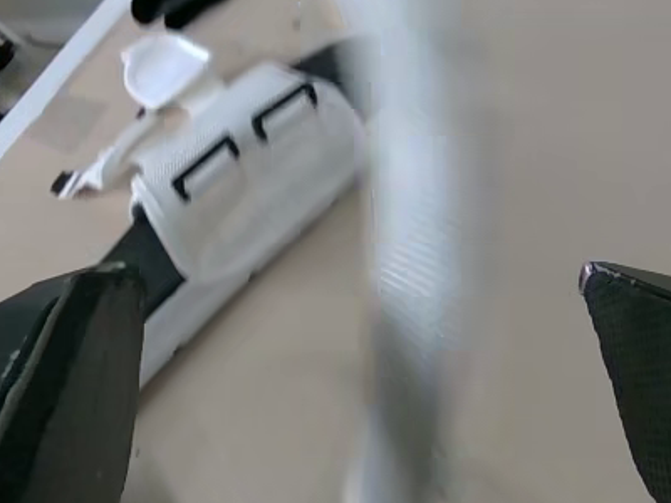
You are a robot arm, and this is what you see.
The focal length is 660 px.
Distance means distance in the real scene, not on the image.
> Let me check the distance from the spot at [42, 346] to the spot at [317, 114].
8.6 in
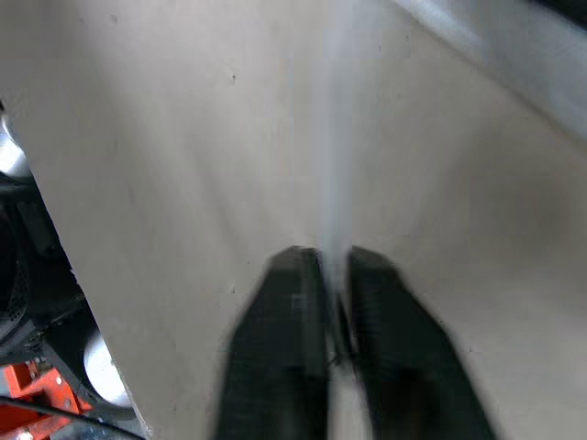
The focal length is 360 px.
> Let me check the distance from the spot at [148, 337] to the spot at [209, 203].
2.1 in
